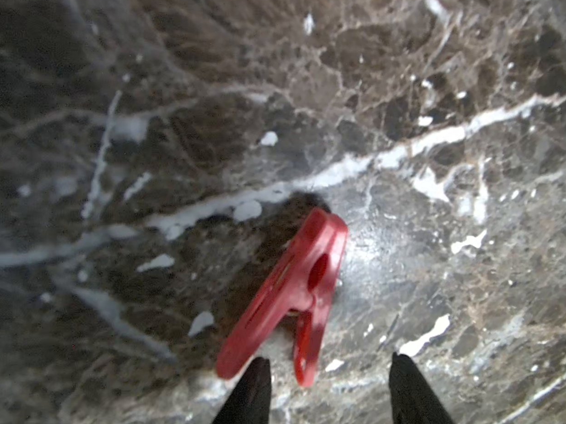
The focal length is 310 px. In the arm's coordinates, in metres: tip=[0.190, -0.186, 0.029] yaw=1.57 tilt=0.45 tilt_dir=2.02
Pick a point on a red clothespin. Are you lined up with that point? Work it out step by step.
Red clothespin: at (299, 283)
Where the gripper would land: (319, 353)
Gap right in the image: about -0.007 m
Gap up in the image: about 0.027 m
Image right, in the arm's axes = (cos(yaw), sin(yaw)) = (cos(1.57), sin(1.57)) = (0.001, 1.000)
Image up, in the arm's axes = (-sin(yaw), cos(yaw)) = (-1.000, 0.001)
Move = gap right * image right + gap up * image up = -0.007 * (0.001, 1.000) + 0.027 * (-1.000, 0.001) = (-0.027, -0.007) m
New position = tip + move = (0.190, -0.186) + (-0.027, -0.007) = (0.163, -0.193) m
Length of the move = sqrt((-0.027)^2 + (-0.007)^2) = 0.028 m
Lined up (within 0.02 m)? 0.028 >= 0.02, so no
